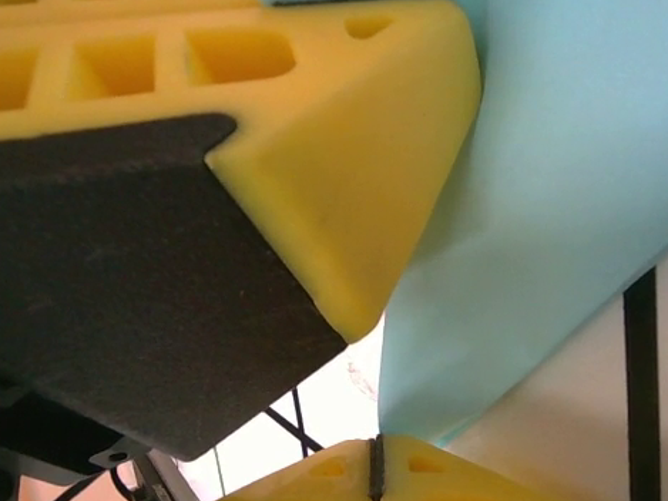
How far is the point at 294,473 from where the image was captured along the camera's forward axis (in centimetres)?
7.8

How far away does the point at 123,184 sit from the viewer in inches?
1.76

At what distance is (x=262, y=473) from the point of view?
0.639 feet

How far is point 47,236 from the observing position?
0.046 metres

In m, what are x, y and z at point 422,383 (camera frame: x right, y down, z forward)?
(0.016, 0.023, 0.098)

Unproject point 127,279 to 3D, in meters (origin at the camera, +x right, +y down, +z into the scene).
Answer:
(-0.019, 0.003, 0.052)

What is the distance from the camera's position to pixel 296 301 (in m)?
0.061

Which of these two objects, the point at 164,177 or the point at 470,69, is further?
the point at 470,69

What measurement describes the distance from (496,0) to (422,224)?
1.12 inches

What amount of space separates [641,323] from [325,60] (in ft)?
0.145

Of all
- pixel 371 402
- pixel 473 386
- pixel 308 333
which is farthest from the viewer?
pixel 371 402

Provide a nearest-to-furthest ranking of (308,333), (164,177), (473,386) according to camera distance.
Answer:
(164,177) → (308,333) → (473,386)

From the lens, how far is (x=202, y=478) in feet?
0.943

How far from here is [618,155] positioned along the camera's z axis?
5.9 centimetres

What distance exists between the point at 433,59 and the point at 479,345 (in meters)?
0.043

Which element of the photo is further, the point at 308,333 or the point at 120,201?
the point at 308,333

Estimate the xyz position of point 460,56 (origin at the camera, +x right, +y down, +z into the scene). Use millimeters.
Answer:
(15, -23, 67)

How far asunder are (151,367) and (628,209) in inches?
2.14

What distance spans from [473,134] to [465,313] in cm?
2.7

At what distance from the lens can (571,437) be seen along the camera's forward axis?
72 mm

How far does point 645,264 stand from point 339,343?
0.036m

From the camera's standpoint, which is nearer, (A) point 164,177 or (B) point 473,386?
(A) point 164,177

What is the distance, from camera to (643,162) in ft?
0.186
